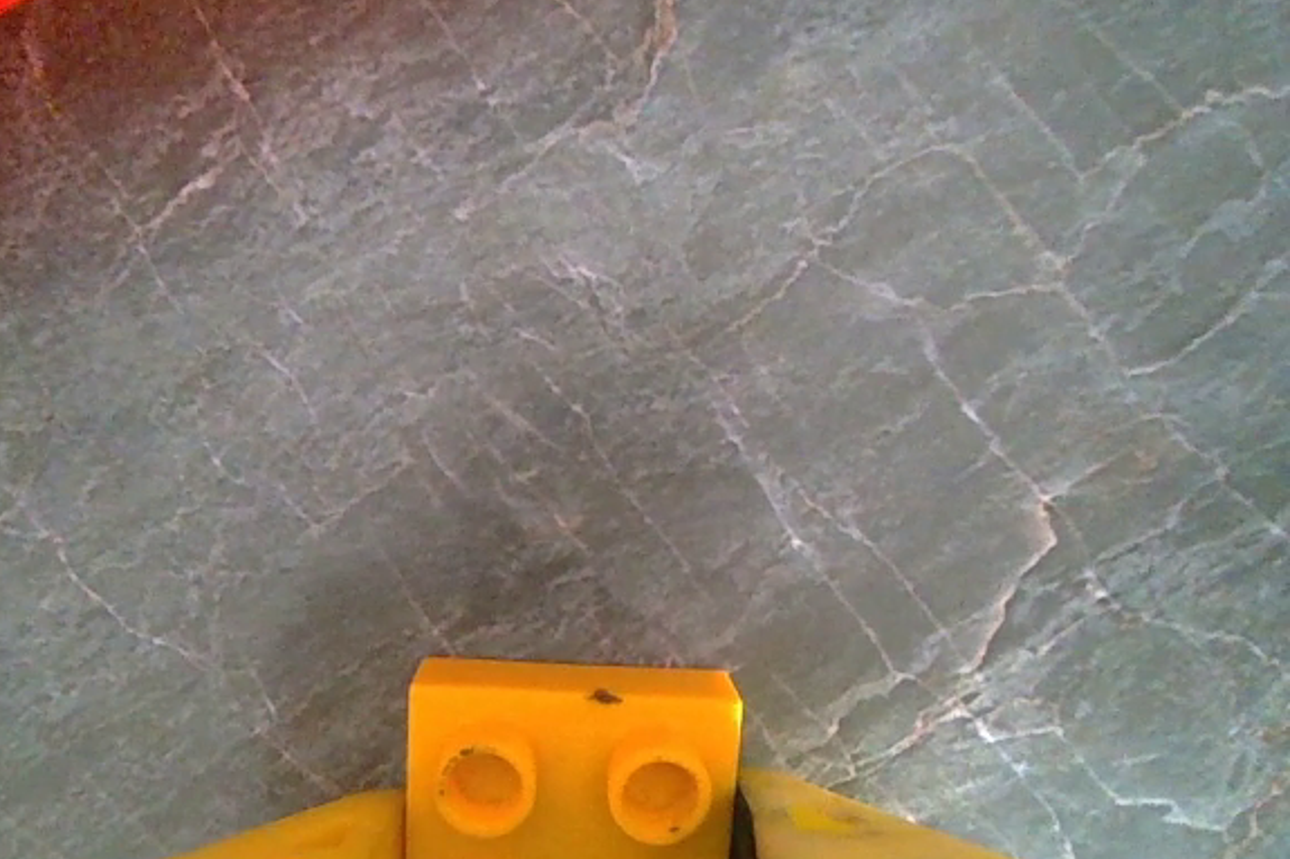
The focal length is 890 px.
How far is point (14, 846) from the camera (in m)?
0.096
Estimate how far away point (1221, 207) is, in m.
0.086
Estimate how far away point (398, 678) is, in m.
0.093
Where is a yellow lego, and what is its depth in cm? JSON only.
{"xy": [568, 786], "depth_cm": 8.3}
